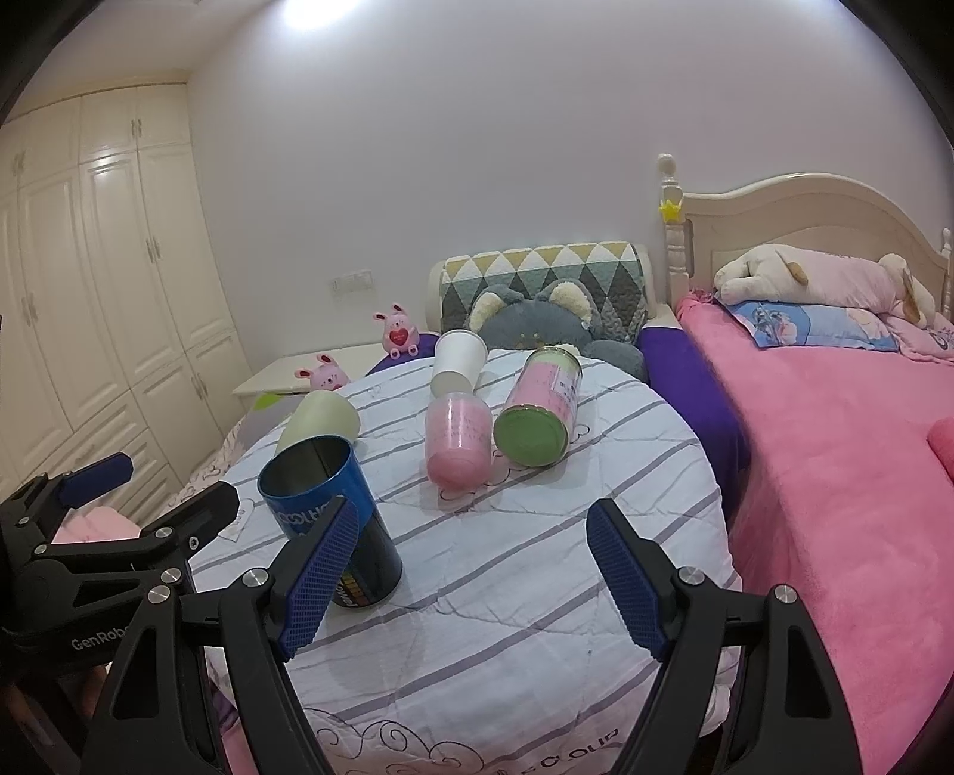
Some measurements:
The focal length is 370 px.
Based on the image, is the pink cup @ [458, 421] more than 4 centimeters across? yes
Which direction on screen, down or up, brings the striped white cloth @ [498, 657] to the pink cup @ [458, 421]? up
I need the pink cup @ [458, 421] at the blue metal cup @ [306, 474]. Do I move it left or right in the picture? left
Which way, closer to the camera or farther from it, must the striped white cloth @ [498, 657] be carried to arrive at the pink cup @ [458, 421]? farther
